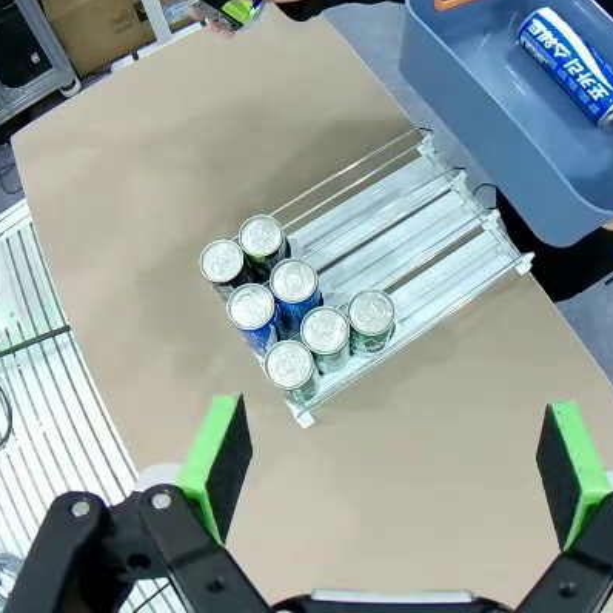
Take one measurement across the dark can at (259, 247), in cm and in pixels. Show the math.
Physical size ≈ 4.9 cm
Endpoints: (247, 256), (283, 232)
Size in the image = √((283 − 247)² + (256 − 232)²) = 43 px
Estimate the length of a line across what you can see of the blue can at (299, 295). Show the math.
Physical size ≈ 4.6 cm
Endpoints: (276, 301), (319, 291)
Size in the image = √((319 − 276)² + (301 − 291)²) = 44 px
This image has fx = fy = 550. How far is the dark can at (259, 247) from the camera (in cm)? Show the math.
Depth = focal length × physical size / size in the image = 550 × 4.9 / 43 = 62.7 cm
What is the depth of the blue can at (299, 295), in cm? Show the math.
Depth = focal length × physical size / size in the image = 550 × 4.6 / 44 = 57.5 cm
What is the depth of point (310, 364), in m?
0.557
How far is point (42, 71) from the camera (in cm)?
168.9
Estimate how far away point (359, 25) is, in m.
2.047
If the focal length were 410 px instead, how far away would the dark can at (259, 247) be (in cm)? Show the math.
Depth = focal length × physical size / size in the image = 410 × 4.9 / 43 = 46.7 cm
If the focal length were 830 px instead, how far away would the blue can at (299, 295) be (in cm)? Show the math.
Depth = focal length × physical size / size in the image = 830 × 4.6 / 44 = 86.8 cm
